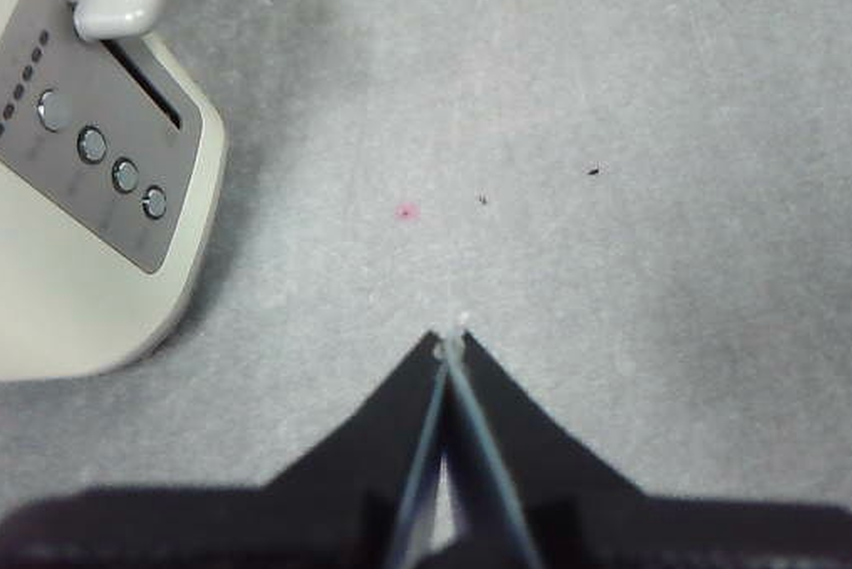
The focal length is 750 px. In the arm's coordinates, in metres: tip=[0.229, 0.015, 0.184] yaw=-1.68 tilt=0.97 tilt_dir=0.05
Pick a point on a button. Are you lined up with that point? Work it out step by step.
Button: at (54, 108)
Spot straight below the gripper: (556, 528)
Offset right in the picture ≈ -0.147 m
Offset up in the picture ≈ 0.111 m
Picture right, in the arm's axes = (cos(yaw), sin(yaw)) = (cos(-1.68), sin(-1.68)) = (-0.109, -0.994)
Picture up, in the arm's axes = (-sin(yaw), cos(yaw)) = (0.994, -0.109)
Move = offset right * picture right + offset up * picture up = -0.147 * (-0.109, -0.994) + 0.111 * (0.994, -0.109) = (0.126, 0.134) m
New position = tip + move = (0.229, 0.015) + (0.126, 0.134) = (0.355, 0.149) m
Distance to move = sqrt(0.126^2 + 0.134^2) = 0.184 m
Lined up (within 0.02 m)? 0.184 >= 0.02, so no
